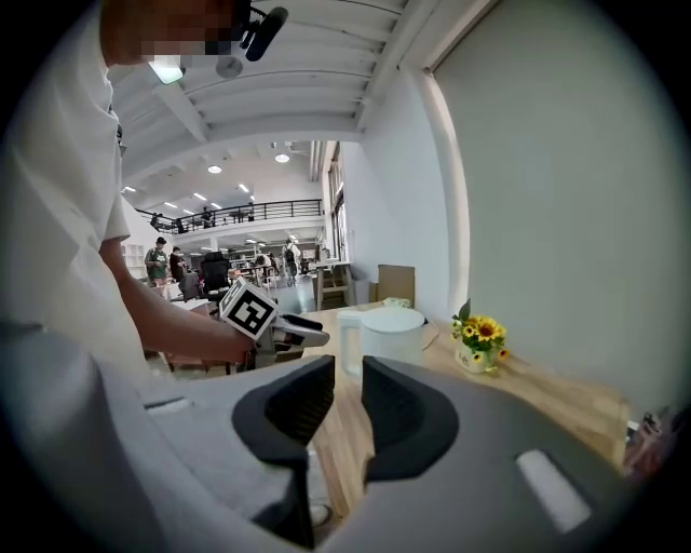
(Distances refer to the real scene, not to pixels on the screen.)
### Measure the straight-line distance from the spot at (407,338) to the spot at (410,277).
approximately 1029 millimetres

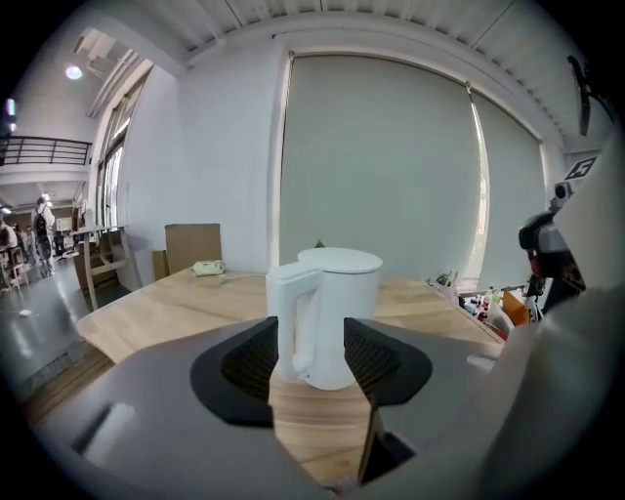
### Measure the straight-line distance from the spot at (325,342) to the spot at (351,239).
approximately 844 millimetres

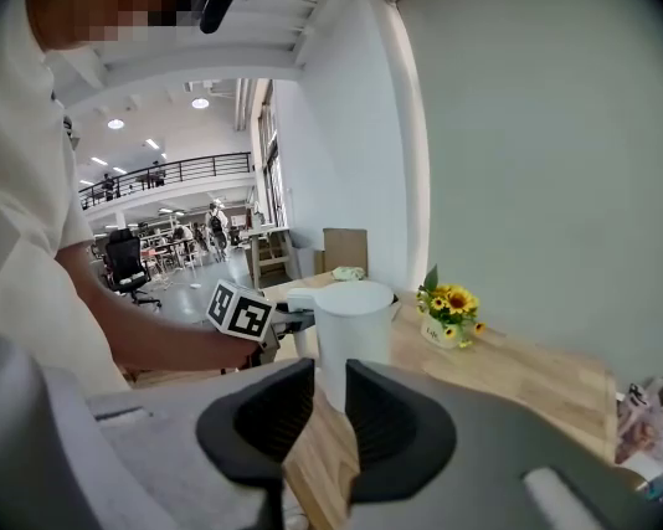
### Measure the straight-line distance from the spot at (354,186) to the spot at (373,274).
approximately 602 millimetres

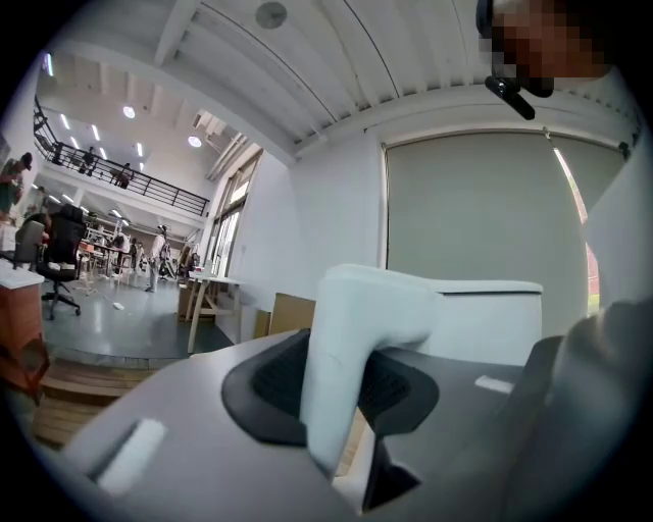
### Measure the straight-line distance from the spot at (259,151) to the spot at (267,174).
approximately 2815 millimetres

